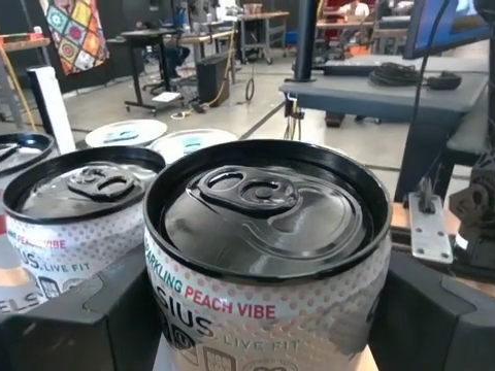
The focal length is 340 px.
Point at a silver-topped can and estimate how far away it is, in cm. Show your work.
Position in the image: (134, 133)
Edge pixels: (87, 134), (165, 131)
Size in the image = sqrt((165 - 87)^2 + (134 - 131)^2) = 78 px
Actual size ≈ 5.2 cm
Distance = focal length * actual size / size in the image = 340 * 5.2 / 78 = 22.7 cm
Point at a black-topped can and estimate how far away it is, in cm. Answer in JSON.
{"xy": [72, 200], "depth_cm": 10.6}
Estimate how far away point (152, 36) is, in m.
3.71
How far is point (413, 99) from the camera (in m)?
0.73
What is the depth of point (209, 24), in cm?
461.2
